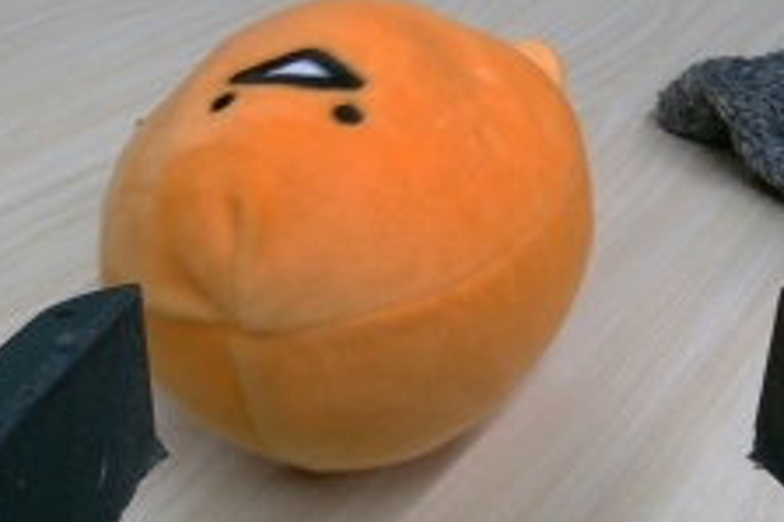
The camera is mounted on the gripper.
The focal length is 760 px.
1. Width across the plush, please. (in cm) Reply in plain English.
The physical width of the plush comes out to 10.3 cm.
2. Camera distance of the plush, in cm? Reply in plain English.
From the look of it, the plush is 14.3 cm from the camera.
